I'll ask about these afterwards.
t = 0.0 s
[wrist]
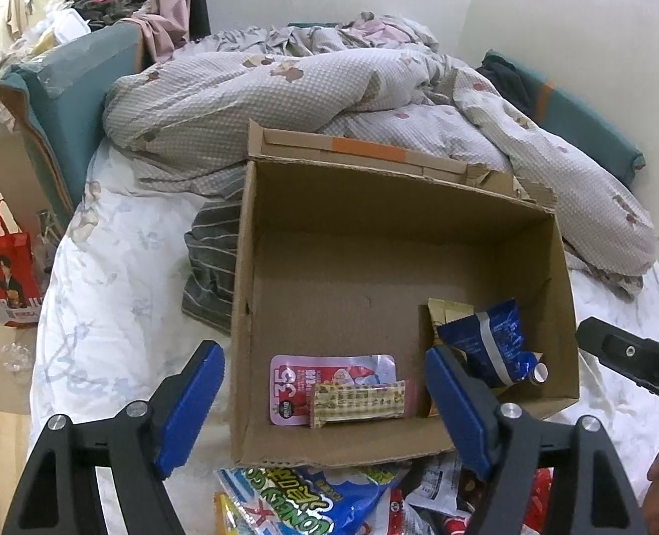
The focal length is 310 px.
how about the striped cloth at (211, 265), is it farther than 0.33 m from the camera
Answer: No
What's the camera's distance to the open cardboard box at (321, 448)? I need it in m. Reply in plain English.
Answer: The estimated depth of the open cardboard box at (321, 448) from the camera is 0.168 m.
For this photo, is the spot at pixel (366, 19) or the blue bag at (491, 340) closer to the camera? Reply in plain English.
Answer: Of the two, the spot at pixel (366, 19) and the blue bag at (491, 340), the one nearest the camera is the blue bag at (491, 340).
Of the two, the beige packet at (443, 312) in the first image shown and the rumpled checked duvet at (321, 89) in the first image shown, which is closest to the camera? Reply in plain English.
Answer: Weighing the beige packet at (443, 312) in the first image shown against the rumpled checked duvet at (321, 89) in the first image shown for camera distance, the nearer is the beige packet.
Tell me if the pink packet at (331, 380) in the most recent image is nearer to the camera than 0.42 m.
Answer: Yes
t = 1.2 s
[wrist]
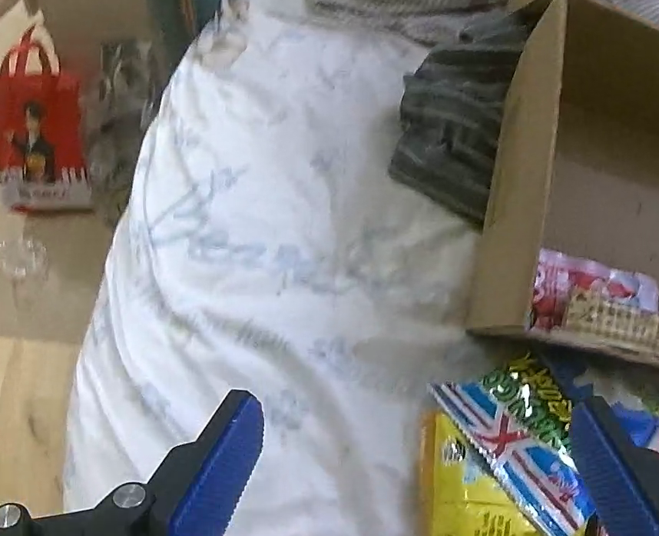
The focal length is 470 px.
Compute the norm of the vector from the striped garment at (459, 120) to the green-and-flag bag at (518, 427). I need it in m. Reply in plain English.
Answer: The green-and-flag bag at (518, 427) lies at a distance from the striped garment at (459, 120) of about 0.198 m.
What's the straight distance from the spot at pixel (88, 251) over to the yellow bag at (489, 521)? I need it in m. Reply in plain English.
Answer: Straight-line distance, the spot at pixel (88, 251) to the yellow bag at (489, 521): 0.848 m.
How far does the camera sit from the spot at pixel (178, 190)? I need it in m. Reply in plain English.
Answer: The camera sees the spot at pixel (178, 190) at a depth of 0.319 m.
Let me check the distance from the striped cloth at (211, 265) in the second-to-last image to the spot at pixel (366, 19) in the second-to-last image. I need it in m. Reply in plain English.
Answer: The direct distance between the striped cloth at (211, 265) in the second-to-last image and the spot at pixel (366, 19) in the second-to-last image works out to 1.420 m.
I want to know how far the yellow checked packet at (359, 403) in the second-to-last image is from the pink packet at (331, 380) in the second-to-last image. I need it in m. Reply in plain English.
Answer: The straight-line distance between the yellow checked packet at (359, 403) in the second-to-last image and the pink packet at (331, 380) in the second-to-last image is 0.031 m.
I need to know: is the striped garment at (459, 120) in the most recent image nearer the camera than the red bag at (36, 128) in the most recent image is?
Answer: Yes
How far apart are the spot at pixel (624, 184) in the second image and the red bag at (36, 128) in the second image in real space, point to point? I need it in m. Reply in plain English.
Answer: distance from the spot at pixel (624, 184) in the second image to the red bag at (36, 128) in the second image is roughly 0.890 m
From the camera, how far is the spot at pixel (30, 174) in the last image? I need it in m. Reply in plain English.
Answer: Along the camera's viewing axis, the spot at pixel (30, 174) in the last image is 0.779 m out.
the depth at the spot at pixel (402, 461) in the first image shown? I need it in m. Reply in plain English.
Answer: From the look of it, the spot at pixel (402, 461) in the first image shown is 0.183 m from the camera.
